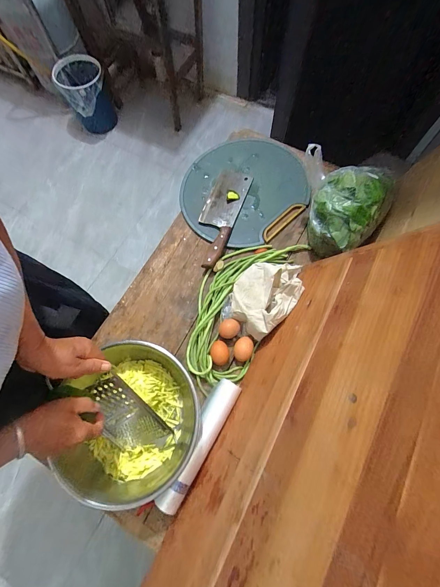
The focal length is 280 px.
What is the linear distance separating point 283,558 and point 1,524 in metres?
1.325

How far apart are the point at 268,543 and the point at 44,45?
2.029 metres

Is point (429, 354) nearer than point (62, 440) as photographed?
Yes

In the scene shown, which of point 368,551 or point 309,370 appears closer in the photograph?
point 368,551

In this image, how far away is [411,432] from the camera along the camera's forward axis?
26.2 cm

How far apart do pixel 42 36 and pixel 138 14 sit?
47.7 centimetres

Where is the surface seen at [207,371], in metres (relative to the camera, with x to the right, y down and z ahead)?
(-0.026, 0.166, 0.595)

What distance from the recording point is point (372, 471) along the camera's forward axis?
10.80 inches

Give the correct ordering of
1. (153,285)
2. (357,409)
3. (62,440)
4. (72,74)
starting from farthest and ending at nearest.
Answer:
(72,74) → (153,285) → (62,440) → (357,409)

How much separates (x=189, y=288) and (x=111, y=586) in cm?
114.7

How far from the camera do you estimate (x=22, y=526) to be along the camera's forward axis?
3.500ft

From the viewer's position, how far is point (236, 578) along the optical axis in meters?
0.331

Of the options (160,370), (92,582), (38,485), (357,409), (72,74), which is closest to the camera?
(357,409)

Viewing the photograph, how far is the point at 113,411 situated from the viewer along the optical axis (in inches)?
19.69

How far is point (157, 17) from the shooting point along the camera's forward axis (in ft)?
3.990

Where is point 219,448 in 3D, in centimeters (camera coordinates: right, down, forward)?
(-0.2, 29.1, 52.3)

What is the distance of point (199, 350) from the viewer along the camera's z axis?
62.3 centimetres

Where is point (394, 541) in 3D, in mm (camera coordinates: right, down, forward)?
(143, 203, 228)

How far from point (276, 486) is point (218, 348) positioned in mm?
284

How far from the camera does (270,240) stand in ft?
2.314

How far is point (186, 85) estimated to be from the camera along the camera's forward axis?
159.1 cm

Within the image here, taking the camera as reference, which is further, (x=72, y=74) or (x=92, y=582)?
(x=72, y=74)

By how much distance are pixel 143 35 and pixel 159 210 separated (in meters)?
0.844
